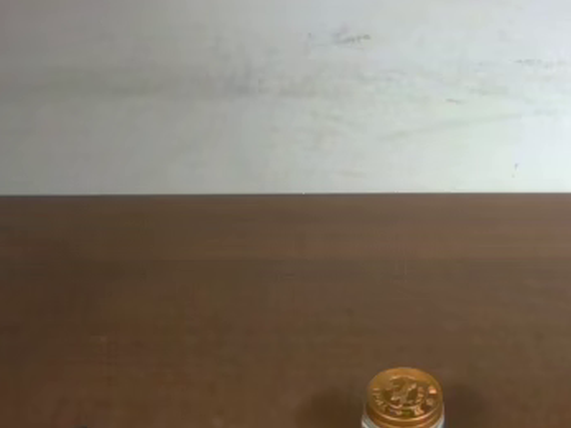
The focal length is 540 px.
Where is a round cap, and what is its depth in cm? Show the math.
Pixel: (405, 395)
Opposite edges: (367, 400), (441, 400)
Span in the image = 441 − 367 = 74 px
Actual span ≈ 3.7 cm
Distance from the camera = focal length × actual span ÷ span in the image = 540 × 3.7 ÷ 74 = 27.0 cm
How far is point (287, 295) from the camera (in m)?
0.444
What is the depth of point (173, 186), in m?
0.636
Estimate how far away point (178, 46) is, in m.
0.557
